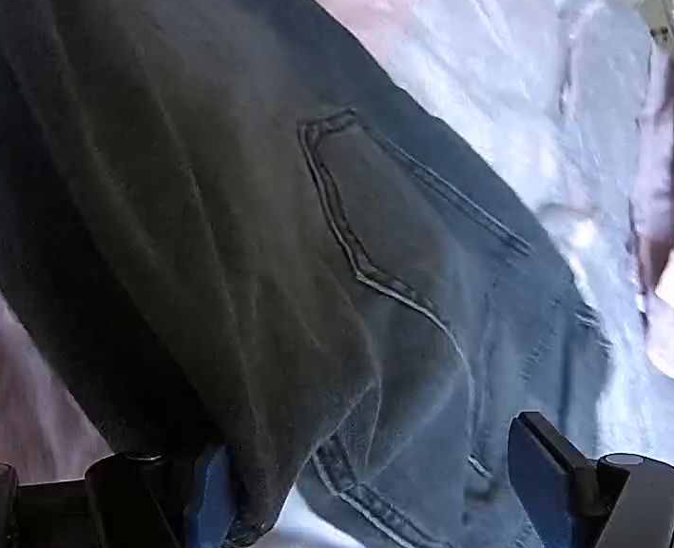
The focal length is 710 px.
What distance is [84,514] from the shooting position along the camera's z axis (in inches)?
3.58

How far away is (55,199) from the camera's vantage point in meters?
0.14

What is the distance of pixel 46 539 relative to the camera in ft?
0.29

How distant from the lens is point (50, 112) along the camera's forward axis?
140 millimetres

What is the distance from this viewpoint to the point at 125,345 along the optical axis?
0.456 feet

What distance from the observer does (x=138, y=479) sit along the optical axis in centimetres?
9.7

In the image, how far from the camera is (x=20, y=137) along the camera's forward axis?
0.463 ft

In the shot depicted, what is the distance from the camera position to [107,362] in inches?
5.48
